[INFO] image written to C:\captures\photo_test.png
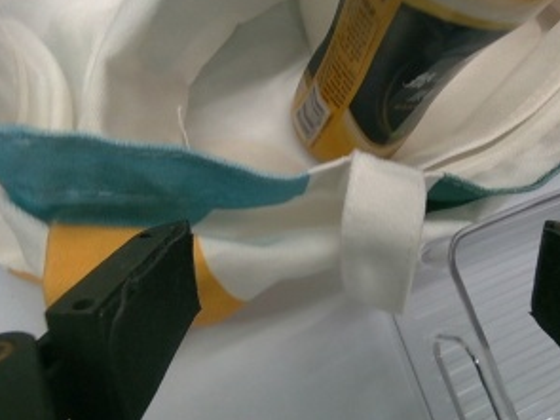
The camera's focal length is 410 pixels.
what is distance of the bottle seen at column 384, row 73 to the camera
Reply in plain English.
Looking through the camera, the bottle seen at column 384, row 73 is about 5.5 inches away.
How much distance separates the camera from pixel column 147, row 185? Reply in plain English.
Pixel column 147, row 185 appears at a camera distance of 4.9 inches.
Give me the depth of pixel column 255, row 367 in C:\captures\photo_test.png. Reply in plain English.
Pixel column 255, row 367 in C:\captures\photo_test.png lies at roughly 7.4 inches from the camera.
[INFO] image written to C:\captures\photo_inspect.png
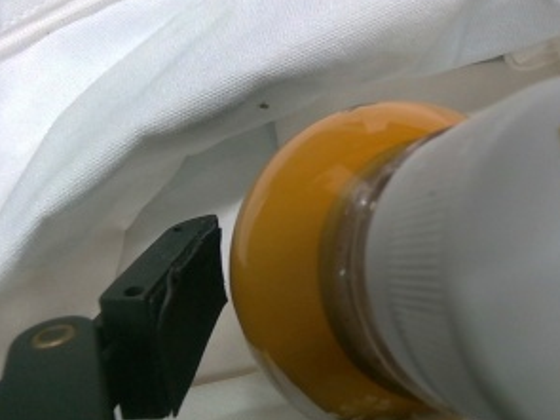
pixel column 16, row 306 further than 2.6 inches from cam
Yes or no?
Yes.
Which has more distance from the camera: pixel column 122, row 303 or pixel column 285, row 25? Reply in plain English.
Ranking pixel column 285, row 25 and pixel column 122, row 303 by depth, the farther comes out as pixel column 285, row 25.
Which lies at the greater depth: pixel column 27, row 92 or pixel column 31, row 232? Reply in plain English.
Of pixel column 27, row 92 and pixel column 31, row 232, the one sitting further away is pixel column 27, row 92.
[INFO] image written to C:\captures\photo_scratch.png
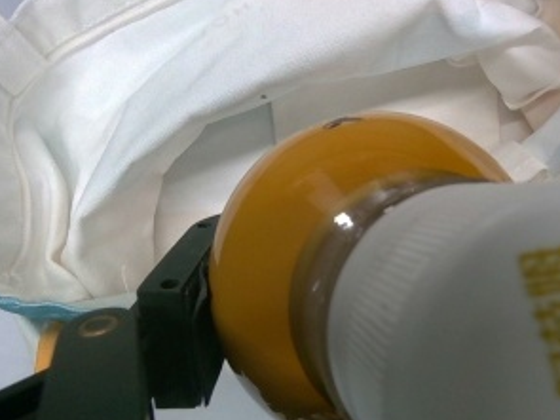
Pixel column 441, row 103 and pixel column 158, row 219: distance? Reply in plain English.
Measured in 3D, the distance from pixel column 441, row 103 to pixel column 158, row 219 is 7.9 inches.
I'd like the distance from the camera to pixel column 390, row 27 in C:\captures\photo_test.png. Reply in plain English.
Along the camera's viewing axis, pixel column 390, row 27 in C:\captures\photo_test.png is 4.9 inches out.
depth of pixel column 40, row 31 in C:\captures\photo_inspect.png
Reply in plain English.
The estimated depth of pixel column 40, row 31 in C:\captures\photo_inspect.png from the camera is 6.4 inches.
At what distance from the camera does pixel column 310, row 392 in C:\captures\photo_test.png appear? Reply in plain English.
Relative to the camera, pixel column 310, row 392 in C:\captures\photo_test.png sits at a depth of 7.4 inches.
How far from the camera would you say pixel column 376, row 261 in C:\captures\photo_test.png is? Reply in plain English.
The picture puts pixel column 376, row 261 in C:\captures\photo_test.png at a depth of 4.8 inches.
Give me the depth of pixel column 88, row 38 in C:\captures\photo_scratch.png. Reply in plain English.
Measured from the camera, pixel column 88, row 38 in C:\captures\photo_scratch.png is 9.0 inches away.
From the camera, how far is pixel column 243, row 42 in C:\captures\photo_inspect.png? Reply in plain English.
The picture puts pixel column 243, row 42 in C:\captures\photo_inspect.png at a depth of 4.5 inches.
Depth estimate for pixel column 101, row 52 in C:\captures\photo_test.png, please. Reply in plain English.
Pixel column 101, row 52 in C:\captures\photo_test.png is at a depth of 5.3 inches.
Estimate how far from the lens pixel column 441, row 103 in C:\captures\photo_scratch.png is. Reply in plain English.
Along the camera's viewing axis, pixel column 441, row 103 in C:\captures\photo_scratch.png is 10.6 inches out.
